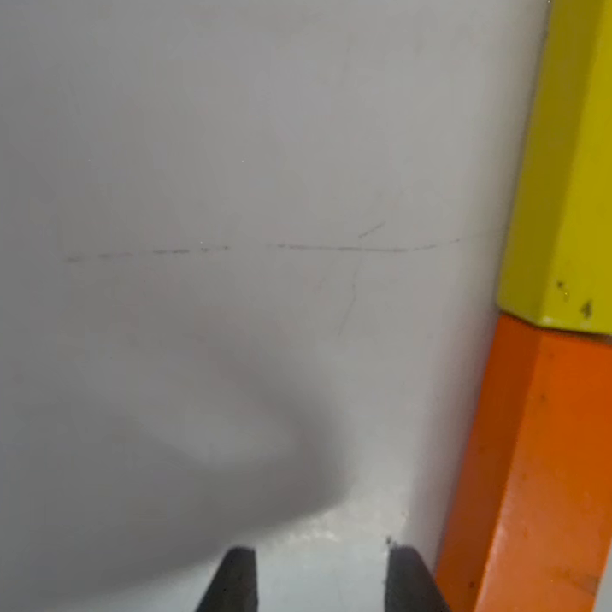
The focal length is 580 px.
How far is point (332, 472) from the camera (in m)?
0.106
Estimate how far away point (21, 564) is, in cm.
9.3
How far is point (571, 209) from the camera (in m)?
0.095
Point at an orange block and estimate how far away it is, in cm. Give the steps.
Location: (567, 391)
Edges: (448, 519), (605, 560)
Span in the image = sqrt((605 - 448)**2 + (560 - 519)**2) = 162 px
Actual span ~ 3.1 cm
Depth = focal length * actual span / span in the image = 580 * 3.1 / 162 = 11.1 cm
